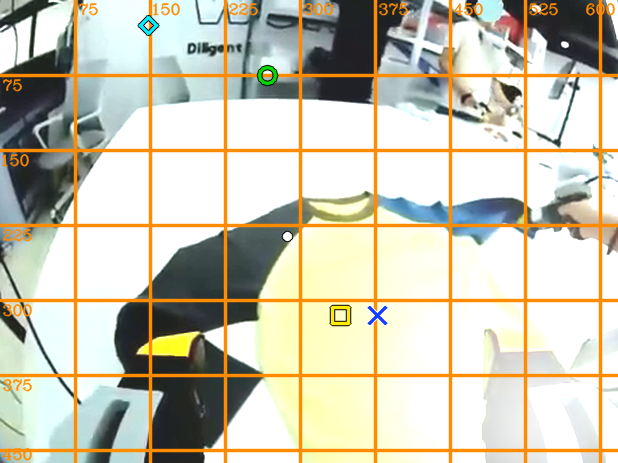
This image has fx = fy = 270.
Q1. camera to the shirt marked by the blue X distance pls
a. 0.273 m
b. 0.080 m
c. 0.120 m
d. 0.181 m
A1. a

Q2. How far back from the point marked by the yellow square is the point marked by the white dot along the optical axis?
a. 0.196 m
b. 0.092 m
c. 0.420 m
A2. b

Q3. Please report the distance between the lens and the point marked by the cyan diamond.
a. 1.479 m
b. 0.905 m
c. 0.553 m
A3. a

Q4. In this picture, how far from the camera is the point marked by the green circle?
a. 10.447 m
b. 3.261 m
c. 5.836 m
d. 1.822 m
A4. d

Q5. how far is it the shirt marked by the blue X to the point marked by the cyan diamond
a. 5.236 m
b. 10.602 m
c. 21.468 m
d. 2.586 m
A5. d

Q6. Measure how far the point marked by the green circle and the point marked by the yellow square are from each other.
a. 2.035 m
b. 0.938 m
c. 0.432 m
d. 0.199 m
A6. a

